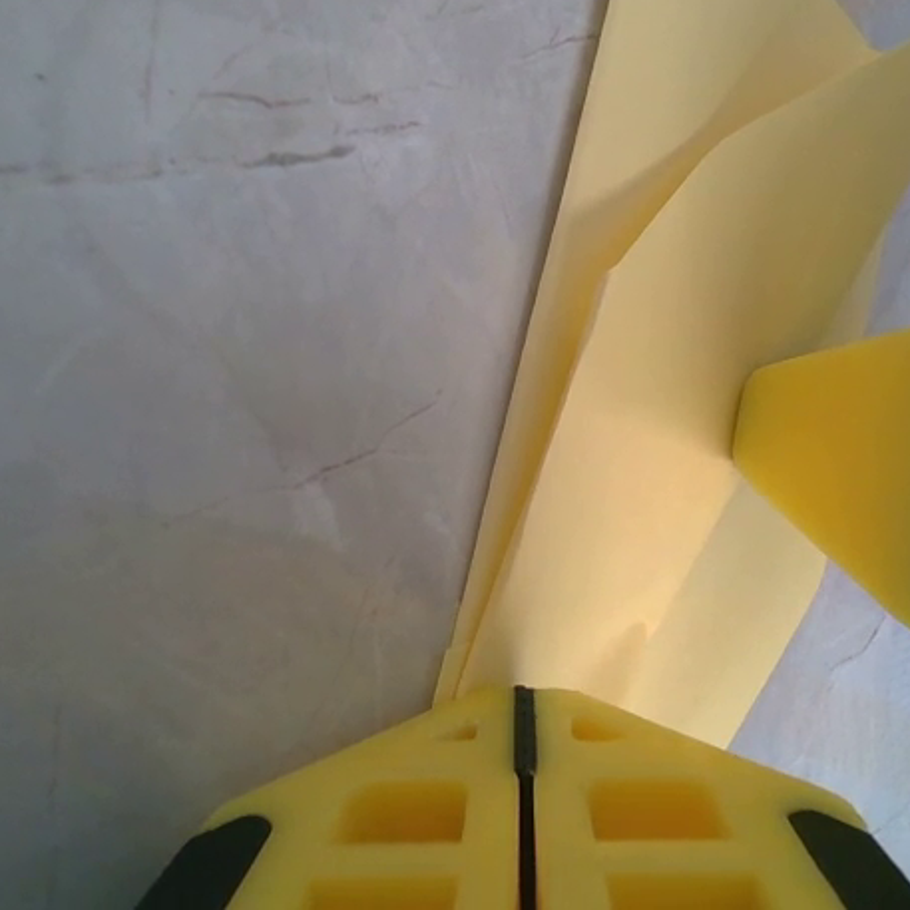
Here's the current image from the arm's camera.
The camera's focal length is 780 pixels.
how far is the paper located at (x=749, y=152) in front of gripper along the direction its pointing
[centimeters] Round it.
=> 5 centimeters
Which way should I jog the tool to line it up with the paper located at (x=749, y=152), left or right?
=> right
